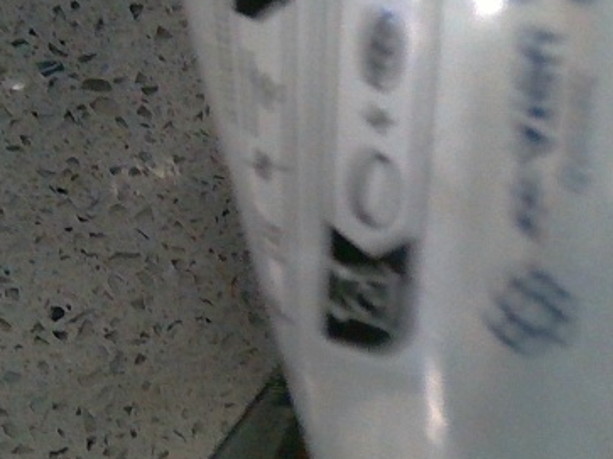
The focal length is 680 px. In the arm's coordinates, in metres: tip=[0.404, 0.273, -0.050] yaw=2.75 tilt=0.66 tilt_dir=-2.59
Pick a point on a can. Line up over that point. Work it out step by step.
Can: at (455, 194)
Spot straight below the gripper: (282, 330)
Gap right in the picture ~ -0.020 m (measured in the arm's xy plane; from this camera angle, the point appears right of the landing spot)
Gap up in the picture ~ 0.024 m
Picture right, in the arm's axes = (cos(yaw), sin(yaw)) = (cos(2.75), sin(2.75)) = (-0.924, 0.382)
Picture up, in the arm's axes = (-sin(yaw), cos(yaw)) = (-0.382, -0.924)
Move = gap right * picture right + gap up * picture up = -0.020 * (-0.924, 0.382) + 0.024 * (-0.382, -0.924) = (0.009, -0.030) m
Target = tip + move = (0.404, 0.273) + (0.009, -0.030) = (0.413, 0.243) m
Distance to move = sqrt(0.009**2 + (-0.030)**2) = 0.031 m
Lined up to begin with (within 0.02 m)? 0.031 >= 0.02, so no
